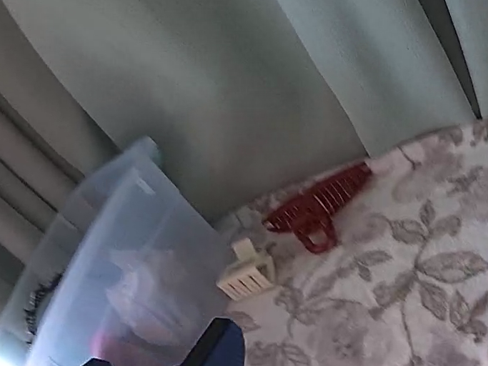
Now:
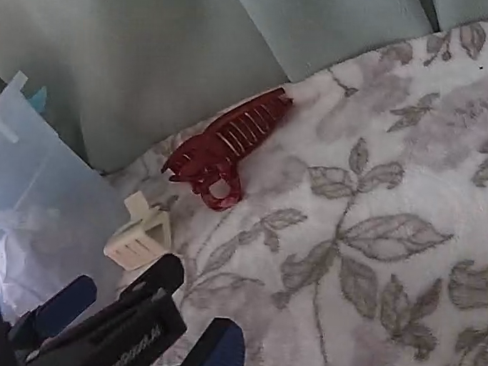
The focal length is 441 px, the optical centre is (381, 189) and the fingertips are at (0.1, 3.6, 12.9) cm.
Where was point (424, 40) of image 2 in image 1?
[470, 126]
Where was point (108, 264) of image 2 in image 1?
[216, 294]
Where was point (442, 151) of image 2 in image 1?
[486, 208]
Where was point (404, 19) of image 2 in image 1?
[455, 109]
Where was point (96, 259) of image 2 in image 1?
[206, 290]
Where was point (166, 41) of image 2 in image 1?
[271, 121]
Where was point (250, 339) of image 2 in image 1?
[352, 341]
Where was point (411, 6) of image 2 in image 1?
[460, 99]
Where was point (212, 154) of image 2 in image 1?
[312, 211]
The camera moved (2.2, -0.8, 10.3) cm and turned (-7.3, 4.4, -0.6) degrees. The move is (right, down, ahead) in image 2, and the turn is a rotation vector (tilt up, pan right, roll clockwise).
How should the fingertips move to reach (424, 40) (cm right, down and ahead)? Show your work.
Same point in image 1: (470, 126)
Lens distortion: too large to triangulate
Depth by eye ≈ 27.2 cm
Right of the camera ≈ 2.7 cm
Down from the camera ≈ -9.6 cm
From the fingertips = (right, down, depth) - fingertips = (2.7, -9.6, 27.2) - (0.1, 3.6, 12.9) = (2.6, -13.2, 14.3) cm
Would the fingertips close on that exact spot? no
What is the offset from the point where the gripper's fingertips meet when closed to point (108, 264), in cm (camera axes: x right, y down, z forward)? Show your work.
Same point in image 1: (216, 294)
Lens distortion: too large to triangulate
Depth by eye ≈ 28.7 cm
Right of the camera ≈ -20.9 cm
Down from the camera ≈ 5.7 cm
From the fingertips = (right, down, depth) - fingertips = (-20.9, 5.7, 28.7) - (0.1, 3.6, 12.9) = (-21.0, 2.1, 15.8) cm
Would the fingertips close on that exact spot? no
